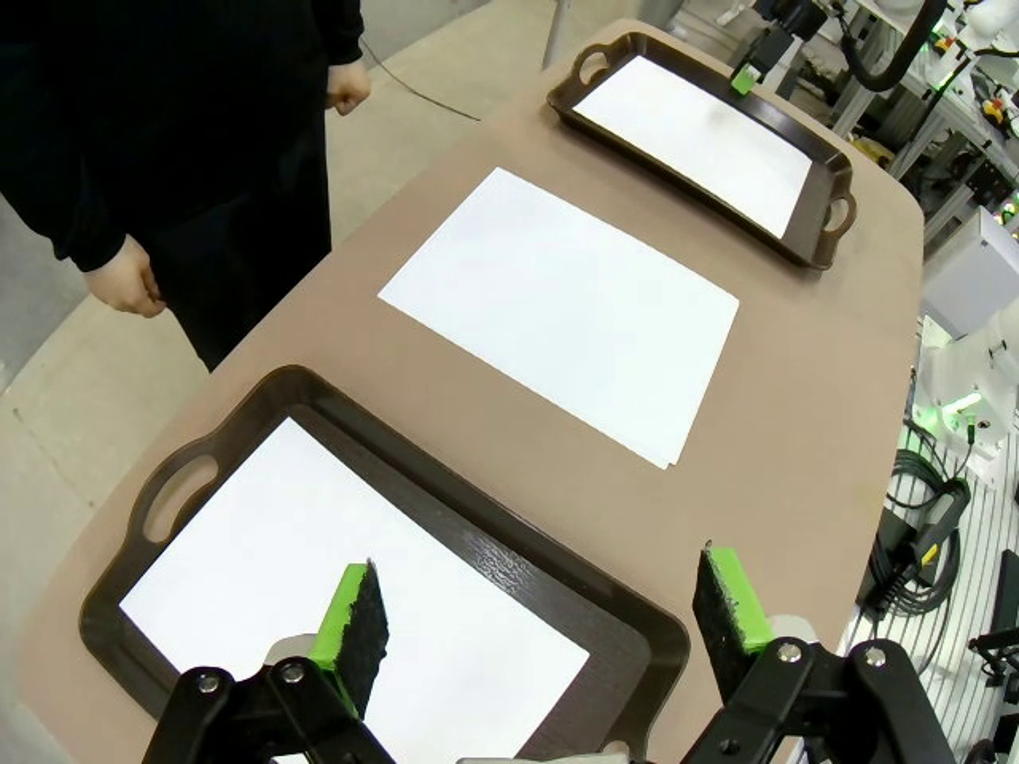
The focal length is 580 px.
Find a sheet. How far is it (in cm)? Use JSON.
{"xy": [543, 290], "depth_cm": 53.4}
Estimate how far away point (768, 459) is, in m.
0.498
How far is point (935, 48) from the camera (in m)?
1.714
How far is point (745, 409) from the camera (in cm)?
51.6
